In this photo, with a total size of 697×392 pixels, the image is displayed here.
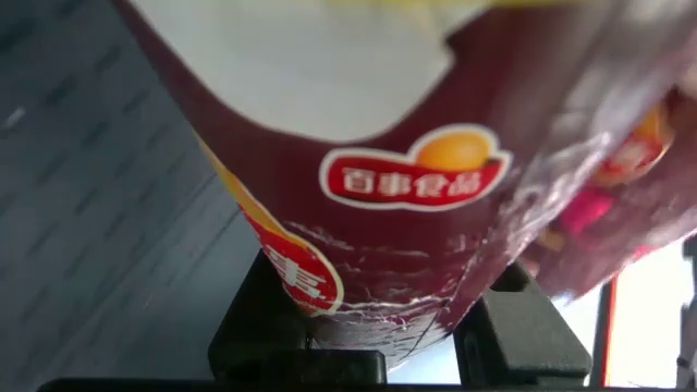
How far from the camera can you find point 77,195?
176mm

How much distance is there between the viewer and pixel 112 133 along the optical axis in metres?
0.179

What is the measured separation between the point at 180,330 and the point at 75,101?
0.178m

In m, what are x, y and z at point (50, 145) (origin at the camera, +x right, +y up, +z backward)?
(-0.133, 0.024, -0.158)

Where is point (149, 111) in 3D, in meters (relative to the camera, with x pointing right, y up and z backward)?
(-0.107, 0.048, -0.191)

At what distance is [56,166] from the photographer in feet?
0.534

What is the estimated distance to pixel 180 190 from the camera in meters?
0.228

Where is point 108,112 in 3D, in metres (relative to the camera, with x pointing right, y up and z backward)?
(-0.117, 0.043, -0.172)

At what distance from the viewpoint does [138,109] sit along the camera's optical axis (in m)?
0.185

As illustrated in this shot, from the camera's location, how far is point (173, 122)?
208 millimetres

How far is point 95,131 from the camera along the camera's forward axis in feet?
0.559

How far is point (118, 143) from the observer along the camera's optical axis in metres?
0.183

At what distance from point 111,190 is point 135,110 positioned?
0.045m

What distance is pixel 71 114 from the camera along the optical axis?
0.159 meters

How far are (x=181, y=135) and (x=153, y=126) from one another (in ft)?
0.067

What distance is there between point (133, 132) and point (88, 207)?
4.5cm
